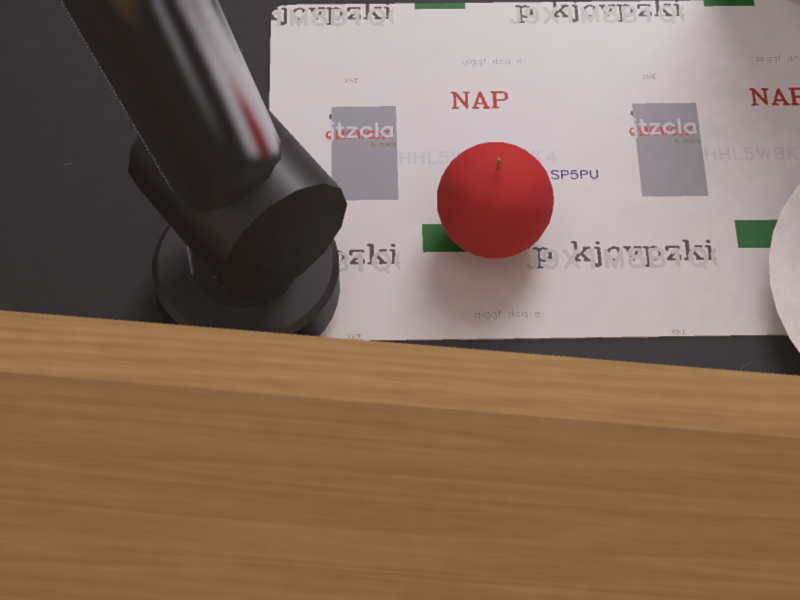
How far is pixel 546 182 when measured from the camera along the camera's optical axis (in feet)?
3.874

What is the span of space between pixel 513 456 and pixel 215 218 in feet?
1.771

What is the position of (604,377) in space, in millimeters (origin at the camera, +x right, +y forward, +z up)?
(58, 526, -22)

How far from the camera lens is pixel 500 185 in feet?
3.815

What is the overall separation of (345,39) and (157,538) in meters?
0.747

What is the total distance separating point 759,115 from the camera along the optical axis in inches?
50.39

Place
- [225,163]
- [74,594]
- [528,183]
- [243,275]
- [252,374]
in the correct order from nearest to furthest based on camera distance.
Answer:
[252,374] → [74,594] → [225,163] → [243,275] → [528,183]

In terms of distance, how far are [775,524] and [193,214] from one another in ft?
1.853

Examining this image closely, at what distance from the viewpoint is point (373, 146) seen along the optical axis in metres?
1.262

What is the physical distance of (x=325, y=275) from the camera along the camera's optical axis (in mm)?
1166

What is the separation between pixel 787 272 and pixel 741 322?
4.3 cm

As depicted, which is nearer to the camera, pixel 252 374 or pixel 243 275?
pixel 252 374

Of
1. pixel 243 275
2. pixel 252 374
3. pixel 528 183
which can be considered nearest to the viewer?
pixel 252 374

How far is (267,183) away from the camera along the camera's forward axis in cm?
105.1

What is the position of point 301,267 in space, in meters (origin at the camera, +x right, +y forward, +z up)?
(-0.059, 1.117, 0.020)

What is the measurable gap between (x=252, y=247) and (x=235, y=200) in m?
0.031

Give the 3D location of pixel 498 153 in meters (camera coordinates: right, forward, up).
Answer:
(0.062, 1.176, 0.093)

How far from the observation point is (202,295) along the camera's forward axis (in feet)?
3.796

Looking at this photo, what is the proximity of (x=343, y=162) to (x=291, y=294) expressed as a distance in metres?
0.135

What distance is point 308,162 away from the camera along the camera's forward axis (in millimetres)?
1076

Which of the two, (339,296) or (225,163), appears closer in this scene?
(225,163)

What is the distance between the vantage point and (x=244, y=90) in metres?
0.987

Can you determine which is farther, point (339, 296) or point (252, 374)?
point (339, 296)
